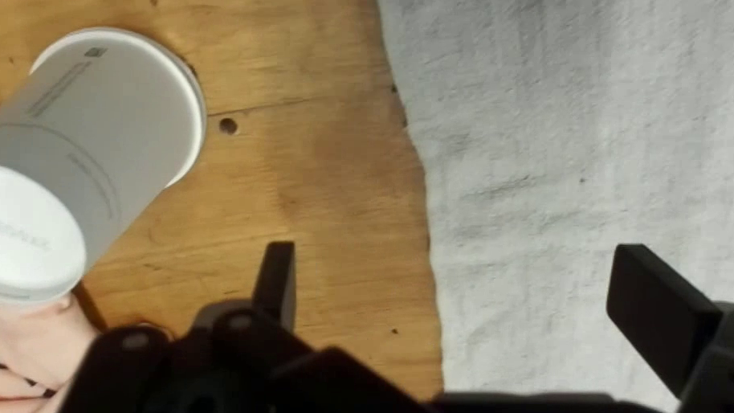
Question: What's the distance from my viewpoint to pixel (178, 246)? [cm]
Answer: 34.5 cm

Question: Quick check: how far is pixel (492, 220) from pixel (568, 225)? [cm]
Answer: 4.2 cm

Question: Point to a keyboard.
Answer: I can't tell, because I don't see any keyboard.

